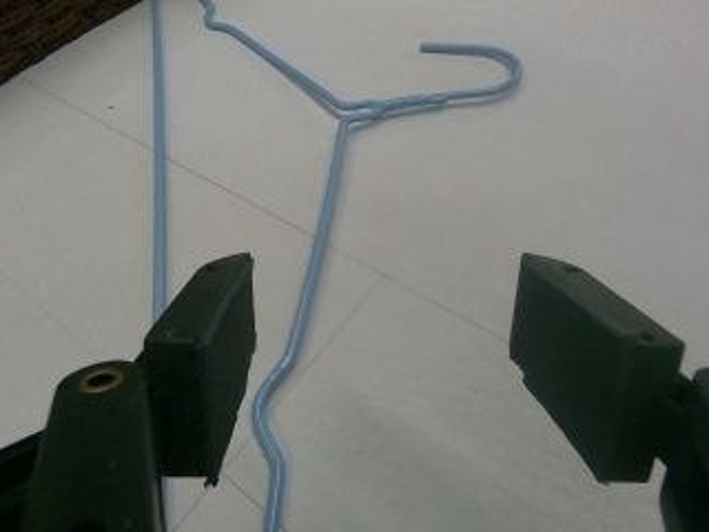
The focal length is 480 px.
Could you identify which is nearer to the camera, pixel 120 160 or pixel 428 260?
pixel 428 260

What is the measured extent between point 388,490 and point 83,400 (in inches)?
4.24

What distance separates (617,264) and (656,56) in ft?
0.478

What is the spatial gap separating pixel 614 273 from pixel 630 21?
0.183 m

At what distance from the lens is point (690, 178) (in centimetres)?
20.8

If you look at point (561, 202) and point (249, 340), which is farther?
point (561, 202)

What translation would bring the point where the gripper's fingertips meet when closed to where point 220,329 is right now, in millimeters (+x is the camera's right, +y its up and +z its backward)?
(-27, -2, 35)

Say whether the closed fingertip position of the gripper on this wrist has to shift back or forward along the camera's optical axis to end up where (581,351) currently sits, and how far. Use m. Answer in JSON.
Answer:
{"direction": "back", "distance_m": 0.032}

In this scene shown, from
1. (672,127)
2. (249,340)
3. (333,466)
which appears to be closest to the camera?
(249,340)

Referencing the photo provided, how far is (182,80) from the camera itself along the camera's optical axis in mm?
283

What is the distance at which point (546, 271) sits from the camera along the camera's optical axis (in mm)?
94

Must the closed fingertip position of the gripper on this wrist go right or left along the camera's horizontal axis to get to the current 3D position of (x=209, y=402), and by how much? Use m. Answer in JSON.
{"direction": "left", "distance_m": 0.027}

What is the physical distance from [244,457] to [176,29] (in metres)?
0.289

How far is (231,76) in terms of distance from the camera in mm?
282

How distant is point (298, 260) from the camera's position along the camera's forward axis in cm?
19.9

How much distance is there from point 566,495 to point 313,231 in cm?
13.2

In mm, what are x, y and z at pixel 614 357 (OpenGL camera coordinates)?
(39, -14, -73)

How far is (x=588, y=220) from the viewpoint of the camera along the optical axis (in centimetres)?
20.0

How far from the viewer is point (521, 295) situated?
9.9 centimetres

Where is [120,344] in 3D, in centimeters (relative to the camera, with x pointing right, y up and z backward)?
(-9.0, -3.0, -18.2)

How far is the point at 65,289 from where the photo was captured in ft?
0.656

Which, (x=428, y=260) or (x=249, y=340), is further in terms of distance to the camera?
(x=428, y=260)

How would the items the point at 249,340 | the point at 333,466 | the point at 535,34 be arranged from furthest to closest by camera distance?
the point at 535,34 → the point at 333,466 → the point at 249,340

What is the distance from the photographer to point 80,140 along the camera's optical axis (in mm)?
259

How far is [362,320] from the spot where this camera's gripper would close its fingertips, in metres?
0.069

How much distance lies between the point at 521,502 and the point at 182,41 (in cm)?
31.8

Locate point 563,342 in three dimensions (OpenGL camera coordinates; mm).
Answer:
(37, -13, -86)
